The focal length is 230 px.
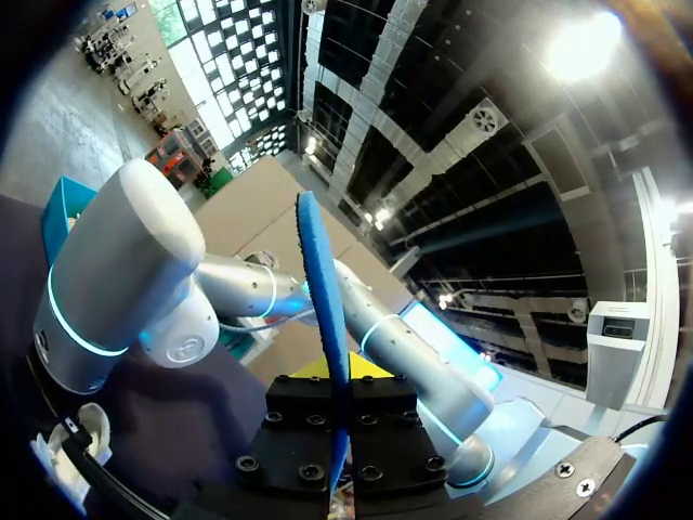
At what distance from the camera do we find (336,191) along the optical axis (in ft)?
27.420

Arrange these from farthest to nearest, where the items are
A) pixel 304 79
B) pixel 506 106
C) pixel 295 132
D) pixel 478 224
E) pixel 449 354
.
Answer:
pixel 295 132 > pixel 304 79 > pixel 478 224 > pixel 506 106 > pixel 449 354

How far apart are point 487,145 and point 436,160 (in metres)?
1.175

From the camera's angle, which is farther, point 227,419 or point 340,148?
point 340,148

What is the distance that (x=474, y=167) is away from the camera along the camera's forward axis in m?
3.655

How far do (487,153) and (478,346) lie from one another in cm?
695.6

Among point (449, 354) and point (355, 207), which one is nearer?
point (449, 354)

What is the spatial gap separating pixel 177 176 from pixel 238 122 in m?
4.787

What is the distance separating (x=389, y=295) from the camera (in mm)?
2152

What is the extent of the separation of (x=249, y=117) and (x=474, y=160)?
706.0 cm

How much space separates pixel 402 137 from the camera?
4.289m

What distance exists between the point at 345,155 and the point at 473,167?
4044 mm

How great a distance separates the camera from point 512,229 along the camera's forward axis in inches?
135.81

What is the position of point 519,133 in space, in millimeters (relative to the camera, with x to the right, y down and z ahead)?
(2805, -2115, 2407)

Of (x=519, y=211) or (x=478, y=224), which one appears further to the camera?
(x=478, y=224)

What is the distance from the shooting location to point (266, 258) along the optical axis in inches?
71.51

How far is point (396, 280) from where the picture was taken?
2188mm

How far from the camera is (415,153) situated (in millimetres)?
4346

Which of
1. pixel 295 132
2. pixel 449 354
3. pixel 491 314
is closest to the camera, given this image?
pixel 449 354

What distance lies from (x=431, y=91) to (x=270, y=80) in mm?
5582

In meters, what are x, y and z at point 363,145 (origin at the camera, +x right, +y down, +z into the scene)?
(0.505, -3.235, 5.588)

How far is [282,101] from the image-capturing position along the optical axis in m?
6.643

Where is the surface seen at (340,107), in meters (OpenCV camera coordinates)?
(-0.110, -4.323, 5.217)
